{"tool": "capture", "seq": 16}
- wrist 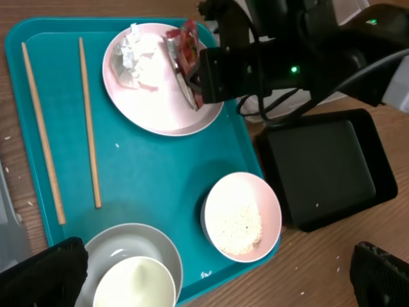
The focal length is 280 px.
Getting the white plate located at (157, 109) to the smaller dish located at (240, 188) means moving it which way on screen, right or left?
Right

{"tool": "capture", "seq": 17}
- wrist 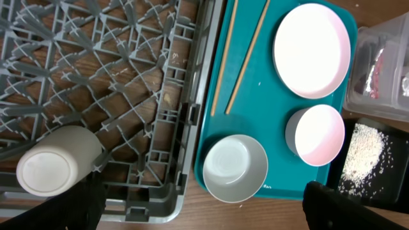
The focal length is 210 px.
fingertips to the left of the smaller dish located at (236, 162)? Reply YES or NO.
YES

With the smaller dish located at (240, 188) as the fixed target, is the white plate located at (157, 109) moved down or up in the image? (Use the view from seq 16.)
Down

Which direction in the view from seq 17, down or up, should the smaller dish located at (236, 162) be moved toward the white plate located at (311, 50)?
Up

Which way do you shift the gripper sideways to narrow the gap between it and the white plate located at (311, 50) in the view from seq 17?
Right

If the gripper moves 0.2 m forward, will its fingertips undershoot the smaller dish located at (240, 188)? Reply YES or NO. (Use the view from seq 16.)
YES

